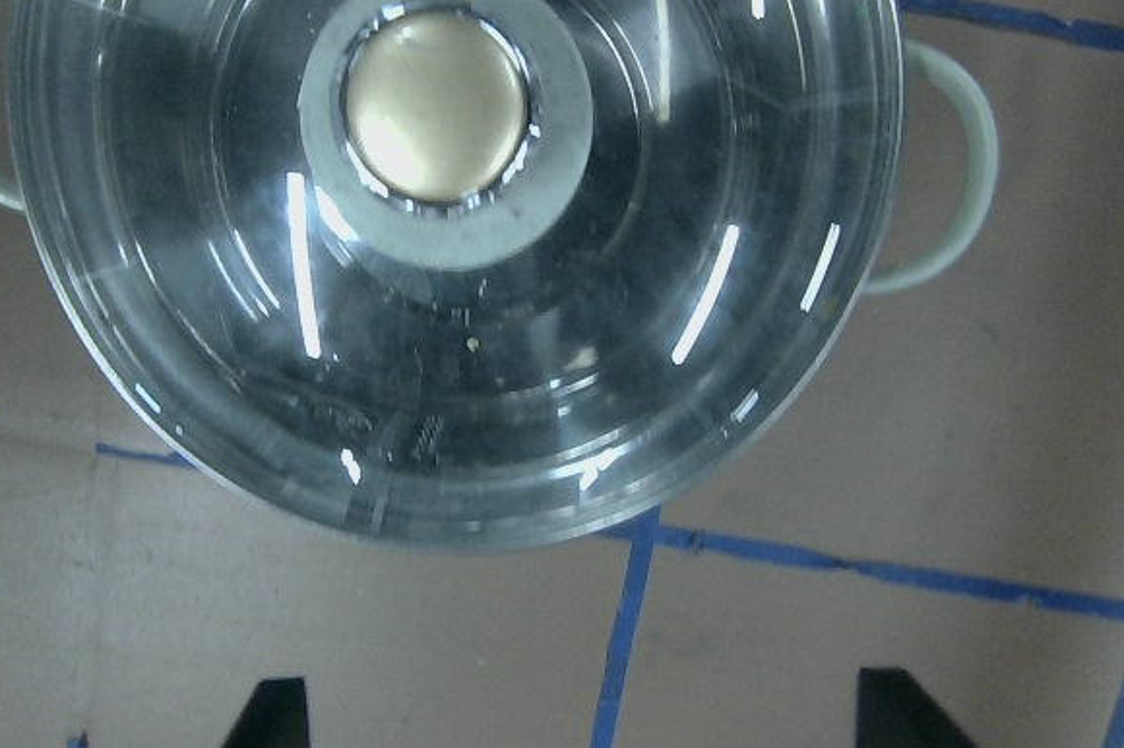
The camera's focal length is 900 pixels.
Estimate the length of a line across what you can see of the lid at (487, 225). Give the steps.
Physical span ≈ 23.7 cm
Opposite edges: (33, 225), (882, 225)
Span in the image = 882 − 33 = 849 px
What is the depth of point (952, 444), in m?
0.396
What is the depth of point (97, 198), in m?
0.261
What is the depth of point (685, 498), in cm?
40.3
